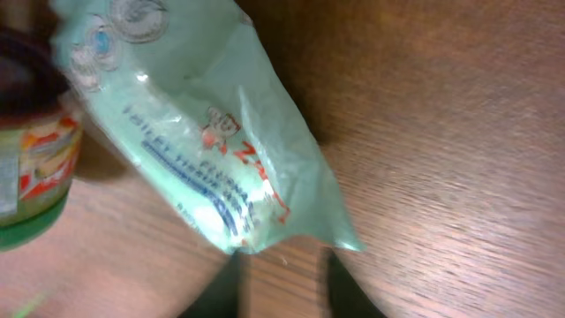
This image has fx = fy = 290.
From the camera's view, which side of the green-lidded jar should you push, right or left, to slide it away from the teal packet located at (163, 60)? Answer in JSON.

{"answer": "right"}

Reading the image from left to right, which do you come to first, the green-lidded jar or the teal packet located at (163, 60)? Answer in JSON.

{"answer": "the green-lidded jar"}

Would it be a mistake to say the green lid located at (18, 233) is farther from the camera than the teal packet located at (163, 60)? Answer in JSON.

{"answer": "no"}

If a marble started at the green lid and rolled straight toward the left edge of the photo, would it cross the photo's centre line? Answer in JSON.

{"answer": "no"}

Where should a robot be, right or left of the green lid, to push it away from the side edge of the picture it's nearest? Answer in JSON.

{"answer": "left"}

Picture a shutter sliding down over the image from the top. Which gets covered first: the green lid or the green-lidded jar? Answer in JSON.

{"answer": "the green-lidded jar"}

